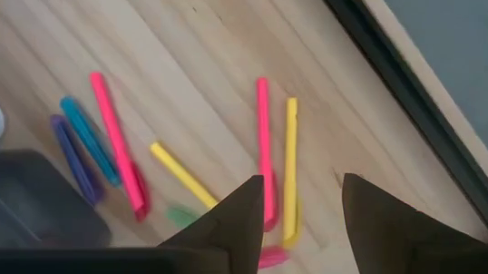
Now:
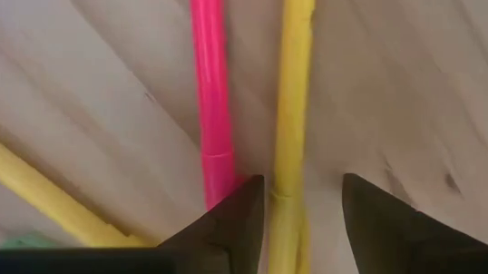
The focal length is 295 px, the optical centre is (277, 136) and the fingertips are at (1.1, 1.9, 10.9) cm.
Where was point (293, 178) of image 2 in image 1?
[293, 176]
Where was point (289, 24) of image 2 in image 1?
[289, 119]
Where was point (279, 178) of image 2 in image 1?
[287, 175]
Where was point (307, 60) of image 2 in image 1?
[296, 129]
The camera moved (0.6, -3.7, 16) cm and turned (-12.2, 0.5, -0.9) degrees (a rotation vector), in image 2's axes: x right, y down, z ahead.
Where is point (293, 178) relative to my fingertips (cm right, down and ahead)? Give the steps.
Match in image 1: (293, 176)
Lens distortion: small
Corrected for the turn = (293, 176) rotated by (12.2, -0.5, 0.9) degrees = (290, 113)
Disparity in y = 113 - 178 = -65 px
Pixels from centre = 113 - 136 = -23 px
Depth = (focal length * move down - pixels from centre * move ahead) / disparity = (295 * (-3.7) - (-23) * 16) / (-65) = (-1091.5 - (-368)) / (-65) = -723.5 / (-65) = 11.1 cm
Right of the camera = (x - centre x) * depth / focal length = (293 - 277) * 11.1 / 295 = 0.6 cm
Down from the camera = (y - centre y) * depth / focal length = (178 - 136) * 11.1 / 295 = 1.6 cm
Offset = (right, down, depth) - fingertips = (0.6, 1.6, 11.1) - (1.1, 1.9, 10.9) = (-0.5, -0.3, 0.2) cm
Would closing now pinch that exact spot? yes
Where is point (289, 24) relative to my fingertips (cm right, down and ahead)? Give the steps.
Match in image 1: (289, 119)
Lens distortion: small, but the parallax is too slight for a reliable depth
Depth by eye ≈ 9.0 cm
Right of the camera = (x - centre x) * depth / focal length = (289 - 277) * 9.0 / 295 = 0.4 cm
Down from the camera = (y - centre y) * depth / focal length = (24 - 136) * 9.0 / 295 = -3.4 cm
Offset = (right, down, depth) - fingertips = (0.4, -3.4, 9.0) - (1.1, 1.9, 10.9) = (-0.7, -5.3, -1.9) cm
Would closing now pinch that exact spot? no
